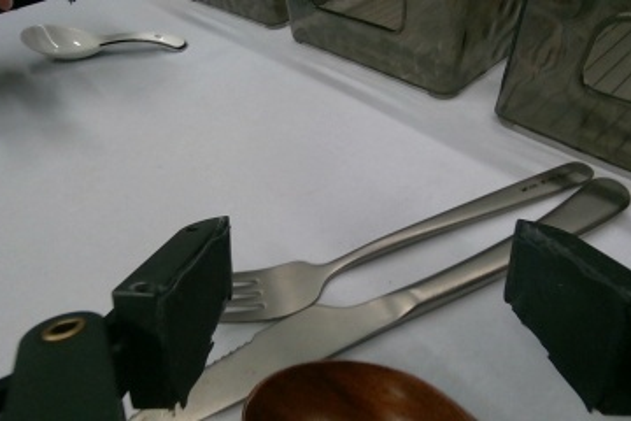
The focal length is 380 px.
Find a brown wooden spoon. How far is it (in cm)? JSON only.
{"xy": [354, 397], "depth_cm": 11.5}
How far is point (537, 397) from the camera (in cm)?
11.4
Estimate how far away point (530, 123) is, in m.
0.190
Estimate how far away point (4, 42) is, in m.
0.375
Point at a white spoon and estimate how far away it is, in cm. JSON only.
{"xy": [72, 39], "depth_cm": 32.4}
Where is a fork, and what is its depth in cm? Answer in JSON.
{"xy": [377, 251], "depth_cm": 15.6}
